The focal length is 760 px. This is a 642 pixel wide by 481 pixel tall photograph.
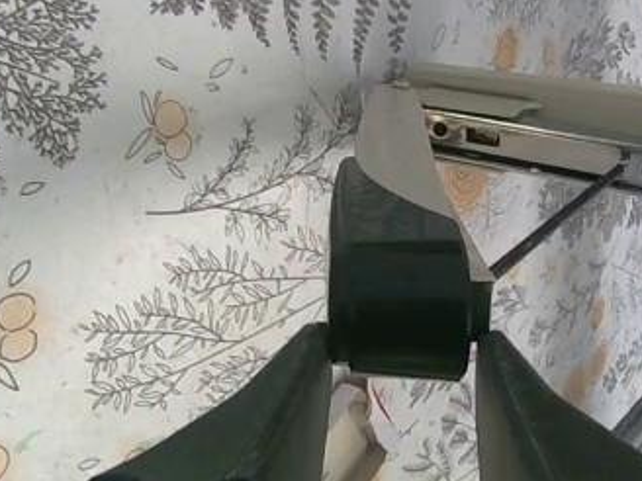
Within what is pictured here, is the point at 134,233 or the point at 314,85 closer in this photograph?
the point at 134,233

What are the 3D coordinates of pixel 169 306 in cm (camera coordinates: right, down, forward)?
(-4.1, 1.8, 21.5)

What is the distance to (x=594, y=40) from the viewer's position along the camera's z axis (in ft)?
1.320

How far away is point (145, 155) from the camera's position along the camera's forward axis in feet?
0.660

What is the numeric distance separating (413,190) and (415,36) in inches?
5.31

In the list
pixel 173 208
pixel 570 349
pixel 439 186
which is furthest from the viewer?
pixel 570 349

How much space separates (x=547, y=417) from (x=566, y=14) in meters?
0.324

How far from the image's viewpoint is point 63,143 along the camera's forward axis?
0.184 meters

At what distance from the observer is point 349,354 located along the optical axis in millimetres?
137

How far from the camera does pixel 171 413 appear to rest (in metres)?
0.222

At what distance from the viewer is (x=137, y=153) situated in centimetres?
19.9

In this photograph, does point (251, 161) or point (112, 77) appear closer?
point (112, 77)

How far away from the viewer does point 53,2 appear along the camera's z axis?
17.6 cm

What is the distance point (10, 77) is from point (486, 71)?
0.492 ft

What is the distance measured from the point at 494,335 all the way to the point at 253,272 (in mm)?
116

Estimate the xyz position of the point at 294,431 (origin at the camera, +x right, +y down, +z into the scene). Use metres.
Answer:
(-0.003, 0.023, 0.093)

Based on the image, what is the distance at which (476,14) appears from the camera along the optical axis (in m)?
0.307

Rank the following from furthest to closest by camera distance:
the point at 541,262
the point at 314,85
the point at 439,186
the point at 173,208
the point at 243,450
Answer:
the point at 541,262
the point at 314,85
the point at 173,208
the point at 439,186
the point at 243,450

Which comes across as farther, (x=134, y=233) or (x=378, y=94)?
(x=378, y=94)

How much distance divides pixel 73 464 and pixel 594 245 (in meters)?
0.344

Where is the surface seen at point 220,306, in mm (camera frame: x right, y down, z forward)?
(-29, 19, 229)

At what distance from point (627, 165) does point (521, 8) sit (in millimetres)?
138

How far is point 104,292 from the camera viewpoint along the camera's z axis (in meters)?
0.199
